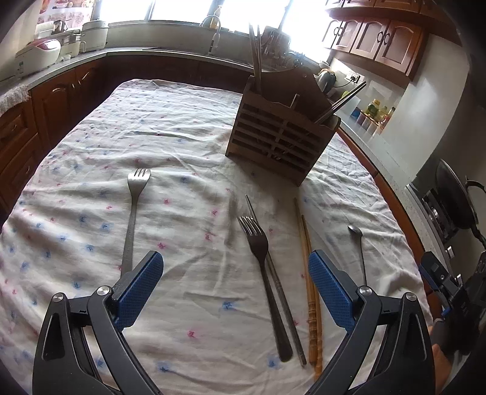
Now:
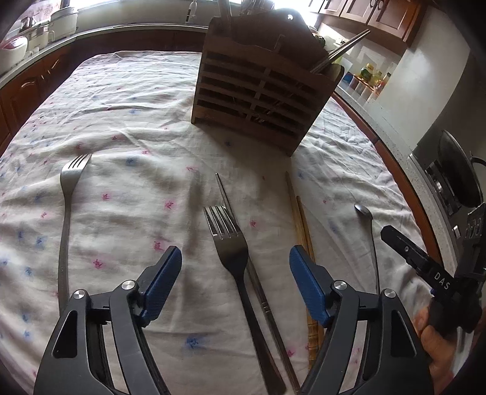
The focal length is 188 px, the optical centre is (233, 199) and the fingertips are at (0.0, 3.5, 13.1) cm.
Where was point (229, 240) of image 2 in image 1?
[257, 239]
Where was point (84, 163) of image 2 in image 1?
[147, 175]
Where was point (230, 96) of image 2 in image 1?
[256, 138]
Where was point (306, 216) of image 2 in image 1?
[308, 229]
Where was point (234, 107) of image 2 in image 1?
[259, 147]
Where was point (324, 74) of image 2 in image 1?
[326, 124]
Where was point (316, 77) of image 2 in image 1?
[320, 127]
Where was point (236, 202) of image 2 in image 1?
[259, 215]
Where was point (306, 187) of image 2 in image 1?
[309, 209]
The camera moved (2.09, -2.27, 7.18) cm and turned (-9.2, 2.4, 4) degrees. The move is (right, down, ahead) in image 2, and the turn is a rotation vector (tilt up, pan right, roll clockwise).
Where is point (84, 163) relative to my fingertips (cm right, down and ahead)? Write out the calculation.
In image 1: (147, 175)
Lens distortion: too large to triangulate
Depth by eye ~ 13.5 cm
Right of the camera ~ -14.3 cm
Down from the camera ~ -3.4 cm
From the fingertips = (right, down, depth) - fingertips = (-14.3, -3.4, 13.5) - (0.0, 3.5, 13.1) = (-14.3, -6.9, 0.4) cm
Would closing now pinch that exact spot? no
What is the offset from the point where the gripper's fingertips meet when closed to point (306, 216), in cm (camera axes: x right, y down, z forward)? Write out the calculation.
In image 1: (308, 229)
Lens distortion: too large to triangulate
Depth by eye ~ 18.5 cm
Right of the camera ~ 7.6 cm
Down from the camera ~ 1.8 cm
From the fingertips = (right, down, depth) - fingertips = (7.6, 1.8, 18.5) - (0.0, 3.5, 13.1) = (7.6, -1.7, 5.4) cm
Would closing now pinch that exact spot? no
